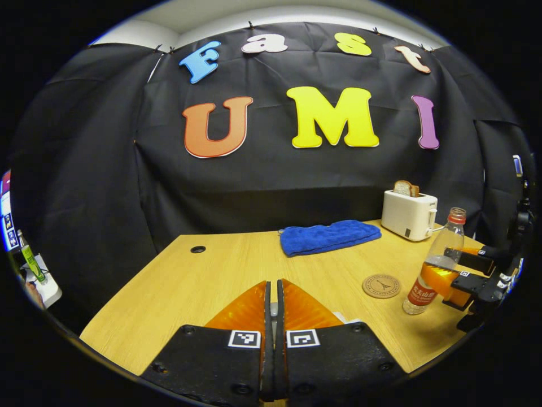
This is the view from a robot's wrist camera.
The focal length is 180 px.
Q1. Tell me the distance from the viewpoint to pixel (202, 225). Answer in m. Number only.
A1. 0.707

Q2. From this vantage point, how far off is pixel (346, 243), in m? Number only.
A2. 0.510

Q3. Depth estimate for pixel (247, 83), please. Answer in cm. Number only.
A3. 61.0

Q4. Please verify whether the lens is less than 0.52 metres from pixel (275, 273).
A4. Yes

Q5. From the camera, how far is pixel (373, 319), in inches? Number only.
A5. 8.4

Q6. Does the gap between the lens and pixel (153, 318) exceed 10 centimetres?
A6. Yes

